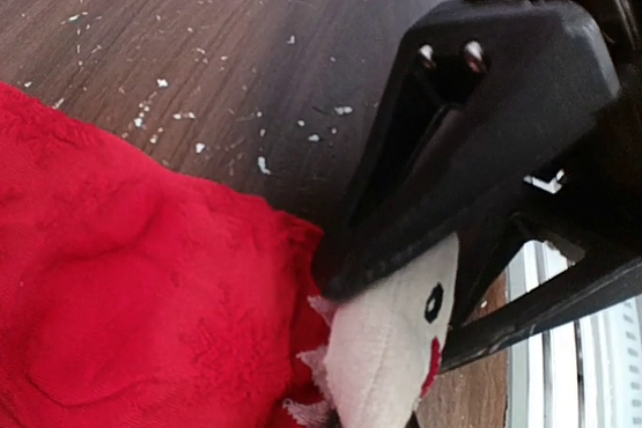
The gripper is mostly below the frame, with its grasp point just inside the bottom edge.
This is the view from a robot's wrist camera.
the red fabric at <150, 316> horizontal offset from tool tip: 5.0 cm left.
